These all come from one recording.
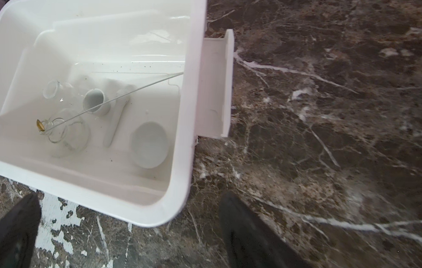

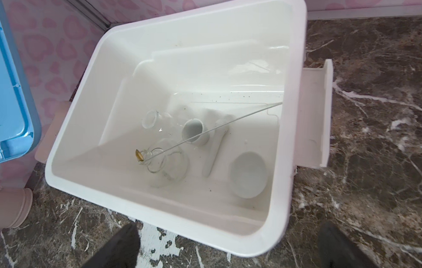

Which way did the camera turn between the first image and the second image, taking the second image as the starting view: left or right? right
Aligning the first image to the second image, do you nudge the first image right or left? right
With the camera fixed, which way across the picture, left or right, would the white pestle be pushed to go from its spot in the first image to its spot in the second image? right
